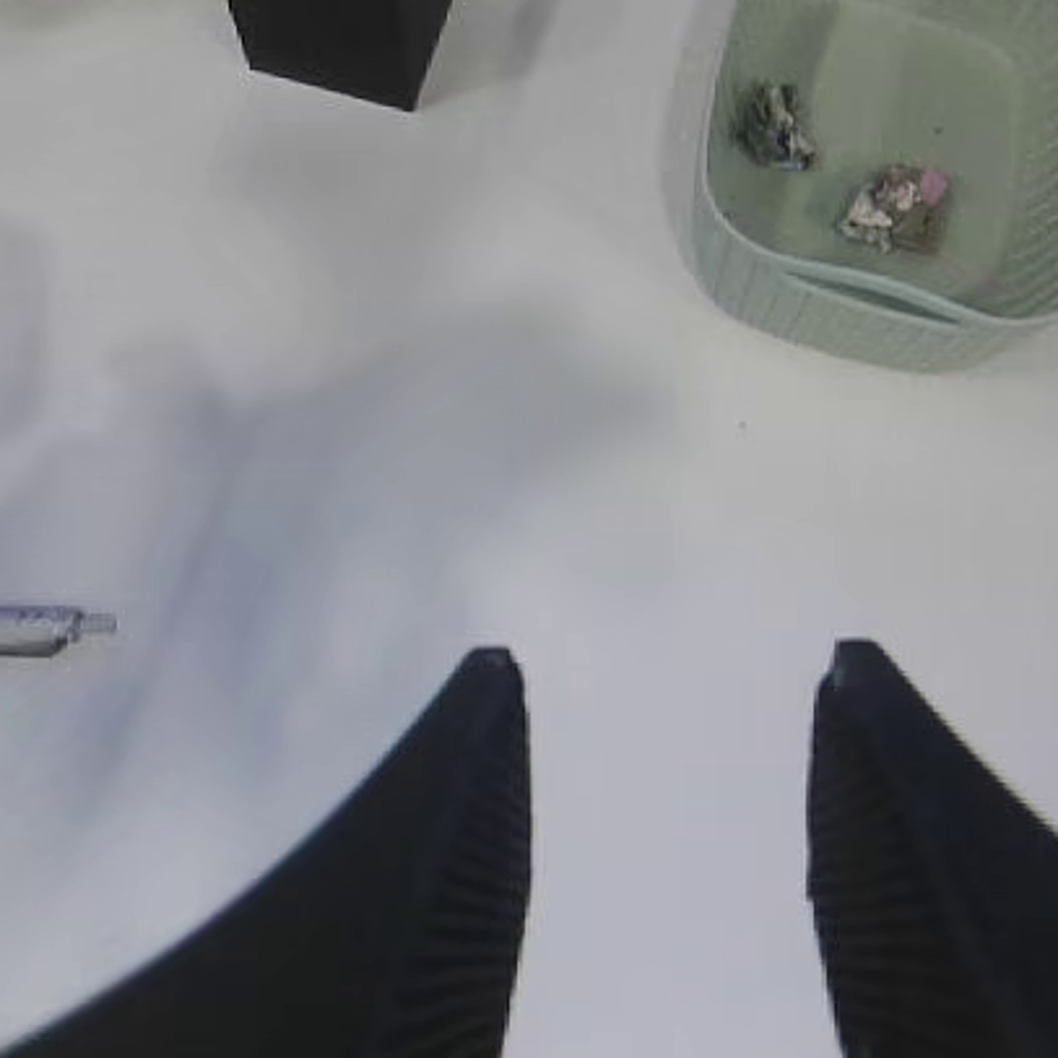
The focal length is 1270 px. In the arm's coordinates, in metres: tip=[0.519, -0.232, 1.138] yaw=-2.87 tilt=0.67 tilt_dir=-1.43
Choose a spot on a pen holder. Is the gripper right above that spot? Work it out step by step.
Pen holder: pixel (341, 6)
Spot straight below the gripper: (552, 716)
Gap right in the image ≈ -0.083 m
Gap up in the image ≈ 0.264 m
Image right, in the arm's axes = (cos(yaw), sin(yaw)) = (cos(-2.87), sin(-2.87)) = (-0.963, -0.268)
Image up, in the arm's axes = (-sin(yaw), cos(yaw)) = (0.268, -0.963)
Move = gap right × image right + gap up × image up = -0.083 × (-0.963, -0.268) + 0.264 × (0.268, -0.963) = (0.151, -0.232) m
New position = tip + move = (0.519, -0.232) + (0.151, -0.232) = (0.670, -0.464) m
Length of the move = √(0.151² + (-0.232)²) = 0.277 m
Lined up (within 0.02 m)? 0.277 ≥ 0.02, so no
